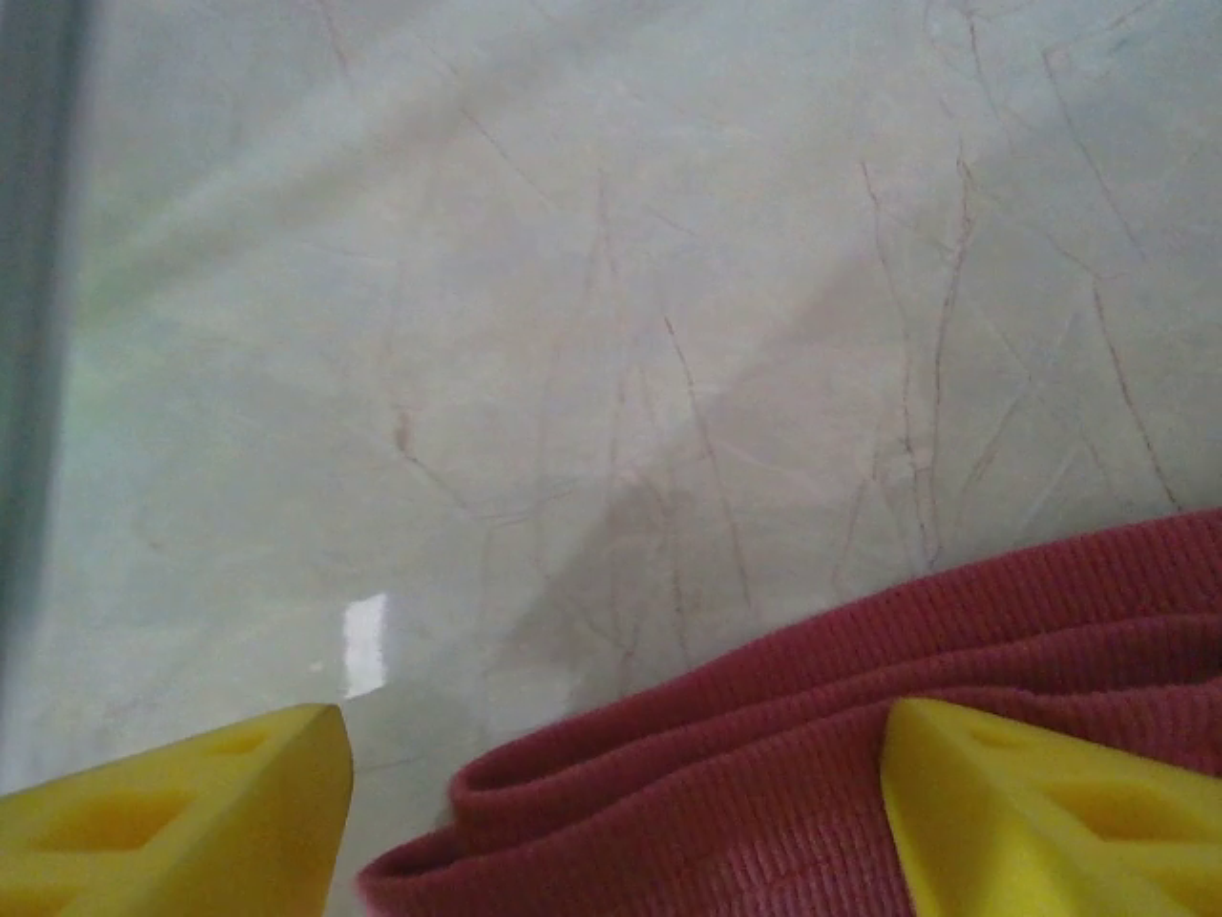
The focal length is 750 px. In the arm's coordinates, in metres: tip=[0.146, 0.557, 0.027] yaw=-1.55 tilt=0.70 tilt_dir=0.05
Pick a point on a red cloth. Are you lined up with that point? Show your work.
Red cloth: pixel (718, 791)
Spot straight below the gripper: (614, 741)
Offset right in the picture ≈ 0.012 m
Offset up in the picture ≈ -0.006 m
Picture right, in the arm's axes = (cos(yaw), sin(yaw)) = (cos(-1.55), sin(-1.55)) = (0.021, -1.000)
Picture up, in the arm's axes = (-sin(yaw), cos(yaw)) = (1.000, 0.021)
Move = offset right × picture right + offset up × picture up = 0.012 × (0.021, -1.000) + (-0.006) × (1.000, 0.021) = (-0.006, -0.012) m
Goal = tip + move = (0.146, 0.557) + (-0.006, -0.012) = (0.140, 0.545) m
Length of the move = √((-0.006)² + (-0.012)²) = 0.013 m
Lined up (within 0.02 m)? 0.013 < 0.02, so yes
